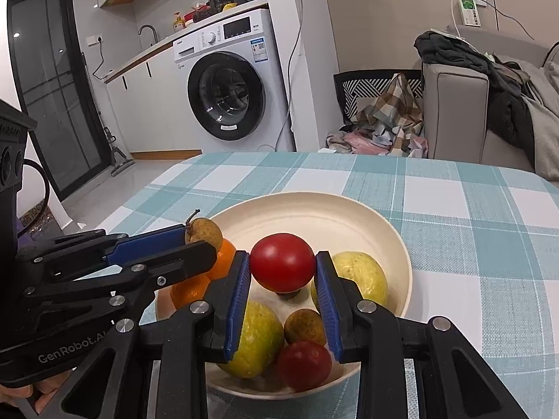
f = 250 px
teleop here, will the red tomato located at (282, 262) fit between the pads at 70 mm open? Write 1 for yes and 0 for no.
1
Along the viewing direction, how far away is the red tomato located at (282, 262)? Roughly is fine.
Roughly 12 cm.
